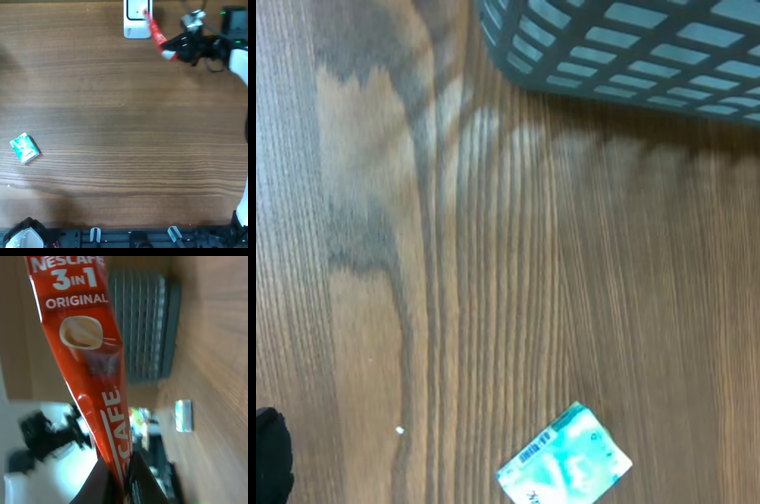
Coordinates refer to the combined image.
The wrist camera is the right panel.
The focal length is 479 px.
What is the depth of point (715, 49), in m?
0.211
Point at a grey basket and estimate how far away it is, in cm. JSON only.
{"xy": [718, 60], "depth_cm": 22.4}
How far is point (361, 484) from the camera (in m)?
0.299
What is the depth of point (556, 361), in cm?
33.3
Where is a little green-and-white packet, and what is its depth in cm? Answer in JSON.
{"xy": [563, 466], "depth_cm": 30.7}
